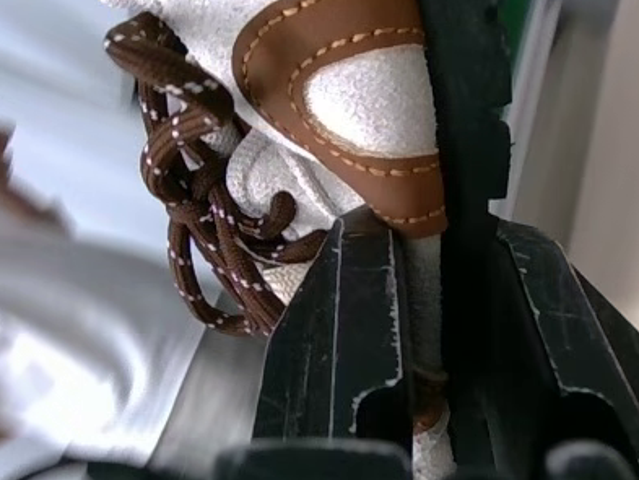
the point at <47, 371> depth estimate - 39.6 in.
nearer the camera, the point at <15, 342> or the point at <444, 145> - The point at <444, 145>.
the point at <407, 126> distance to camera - 3.0 in.
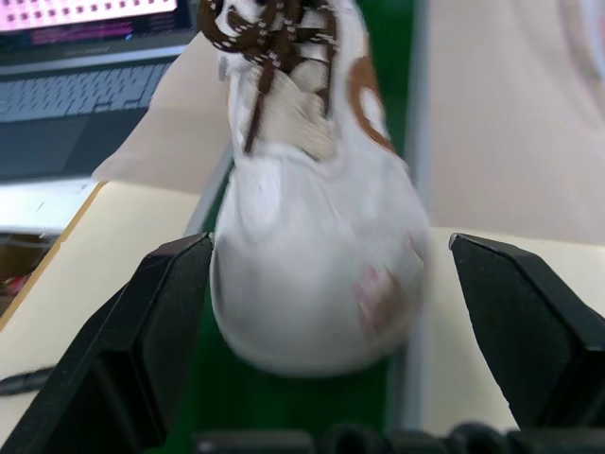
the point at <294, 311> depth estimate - 3.6 in.
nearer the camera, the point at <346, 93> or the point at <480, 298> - The point at <480, 298>.
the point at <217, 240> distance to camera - 4.3 in.
